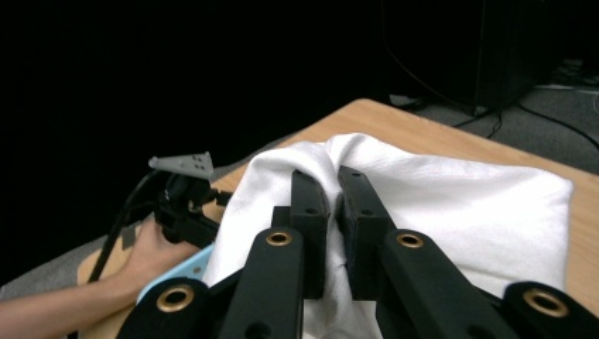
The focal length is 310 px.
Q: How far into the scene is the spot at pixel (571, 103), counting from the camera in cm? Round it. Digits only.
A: 145
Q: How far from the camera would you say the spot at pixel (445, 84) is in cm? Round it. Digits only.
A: 142
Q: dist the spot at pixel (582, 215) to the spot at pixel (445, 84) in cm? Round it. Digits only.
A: 123
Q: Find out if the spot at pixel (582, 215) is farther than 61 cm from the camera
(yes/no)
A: No
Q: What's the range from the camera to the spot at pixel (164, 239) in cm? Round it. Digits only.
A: 37
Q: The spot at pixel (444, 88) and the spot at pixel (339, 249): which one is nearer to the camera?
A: spot at pixel (339, 249)
